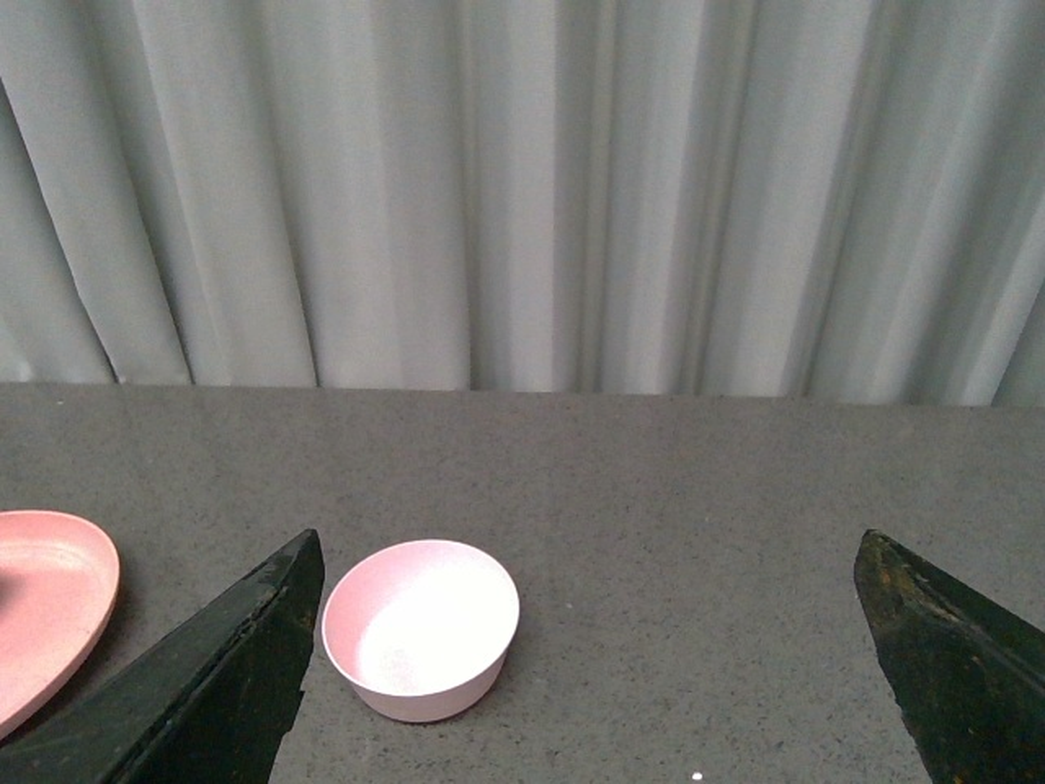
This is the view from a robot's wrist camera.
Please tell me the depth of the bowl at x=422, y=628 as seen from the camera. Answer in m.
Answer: 0.448 meters
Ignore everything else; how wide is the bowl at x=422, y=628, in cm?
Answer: 11.8 centimeters
